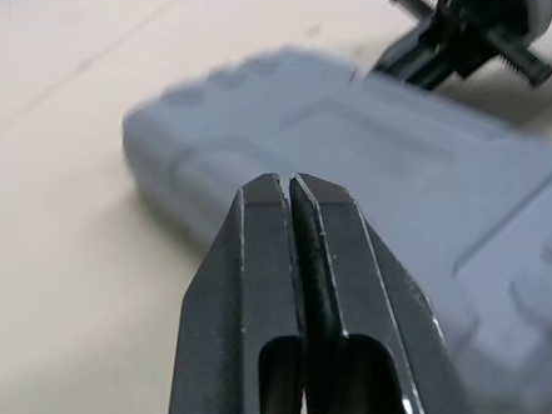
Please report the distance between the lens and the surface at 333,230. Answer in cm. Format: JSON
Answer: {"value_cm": 7.1}
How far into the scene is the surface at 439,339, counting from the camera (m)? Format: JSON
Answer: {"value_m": 0.062}
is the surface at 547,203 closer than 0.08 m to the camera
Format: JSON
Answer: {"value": false}
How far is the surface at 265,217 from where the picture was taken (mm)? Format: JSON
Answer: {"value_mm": 73}
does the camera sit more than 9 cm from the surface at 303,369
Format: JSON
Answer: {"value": false}
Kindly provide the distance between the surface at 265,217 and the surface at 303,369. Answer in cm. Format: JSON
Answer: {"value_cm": 2.3}
